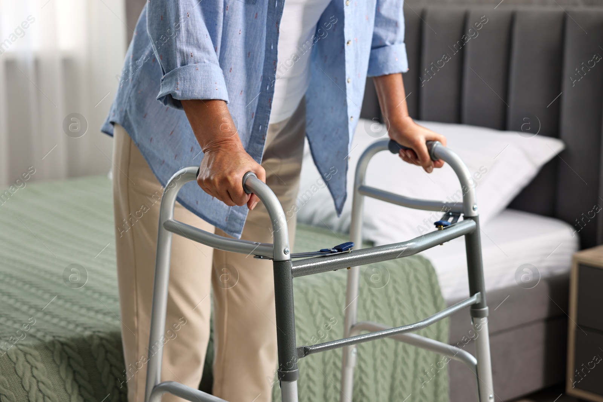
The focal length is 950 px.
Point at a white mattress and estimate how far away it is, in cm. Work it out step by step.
Position in the image: (506, 252)
Endpoints: (435, 271), (576, 233)
Apparent size = √((576 - 435)² + (271 - 233)²) = 146 px
Actual size ≈ 37.9 cm
Depth = focal length · actual size / apparent size = 950 · 37.9 / 146 = 246.6 cm
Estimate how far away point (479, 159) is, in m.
2.558
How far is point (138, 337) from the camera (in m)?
1.541
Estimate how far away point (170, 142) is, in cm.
148.4
